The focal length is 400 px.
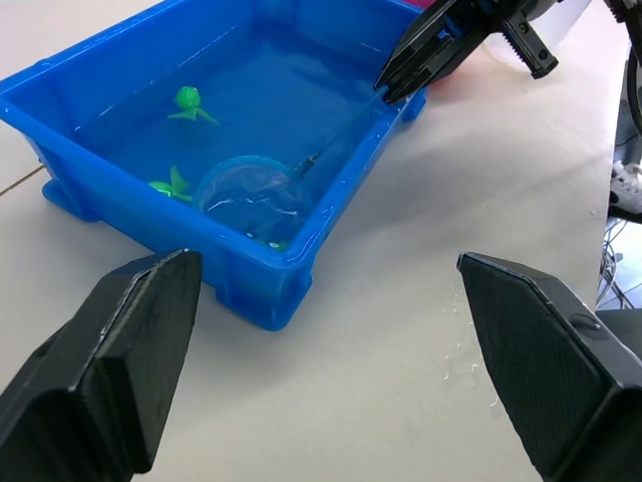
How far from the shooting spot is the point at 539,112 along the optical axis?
1.262 feet

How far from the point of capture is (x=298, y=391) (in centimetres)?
20.7

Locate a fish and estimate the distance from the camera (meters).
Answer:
(173,184), 0.253 meters

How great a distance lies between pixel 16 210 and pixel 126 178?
11.3cm

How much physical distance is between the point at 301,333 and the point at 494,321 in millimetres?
150

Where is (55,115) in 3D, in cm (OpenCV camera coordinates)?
(-15.4, -7.7, 23.2)

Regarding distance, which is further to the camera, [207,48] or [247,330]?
[207,48]

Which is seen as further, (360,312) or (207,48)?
(207,48)

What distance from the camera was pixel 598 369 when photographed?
0.189 feet

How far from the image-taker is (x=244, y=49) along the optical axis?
0.35 meters

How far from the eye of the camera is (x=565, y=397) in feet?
0.21

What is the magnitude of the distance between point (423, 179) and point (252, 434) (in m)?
0.22

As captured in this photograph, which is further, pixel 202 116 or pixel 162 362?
pixel 202 116

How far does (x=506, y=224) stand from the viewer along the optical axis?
0.30 metres

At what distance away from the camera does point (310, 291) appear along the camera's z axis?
0.780ft

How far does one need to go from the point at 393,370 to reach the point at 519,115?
29.4cm

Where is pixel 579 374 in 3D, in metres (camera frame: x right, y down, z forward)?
(0.041, 0.020, 0.060)

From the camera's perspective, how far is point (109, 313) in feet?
0.21
